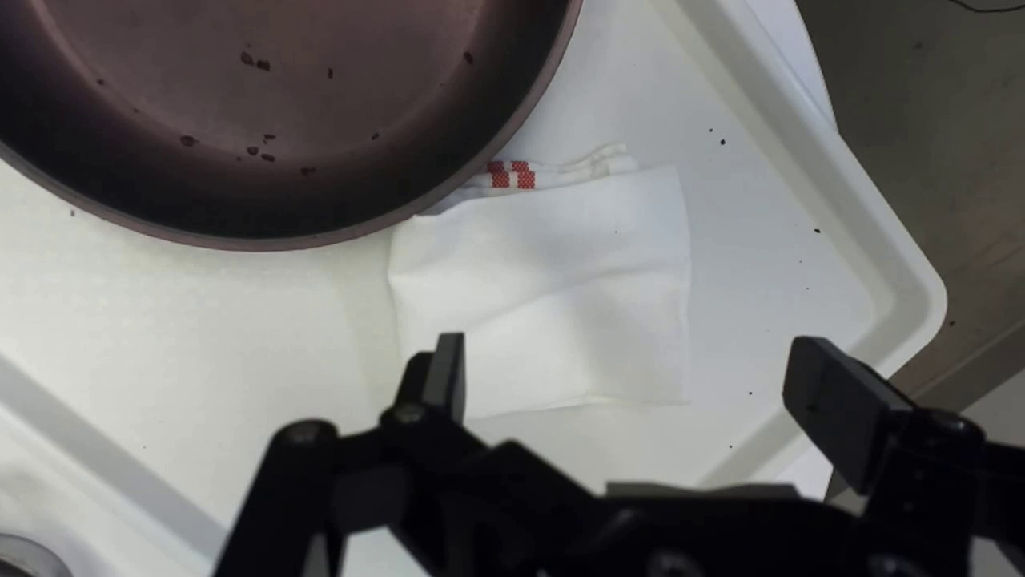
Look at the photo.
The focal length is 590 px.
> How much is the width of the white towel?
~0.179 meters
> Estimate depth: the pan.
~0.324 meters
